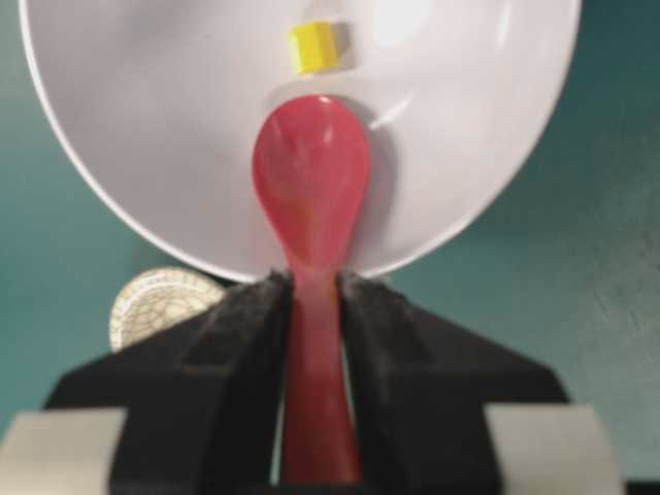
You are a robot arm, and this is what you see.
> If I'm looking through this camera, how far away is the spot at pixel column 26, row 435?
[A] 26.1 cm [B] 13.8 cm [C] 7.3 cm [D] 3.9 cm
C
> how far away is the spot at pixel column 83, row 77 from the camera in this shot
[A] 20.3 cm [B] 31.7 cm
A
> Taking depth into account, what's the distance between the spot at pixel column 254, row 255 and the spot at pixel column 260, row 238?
0.8 cm
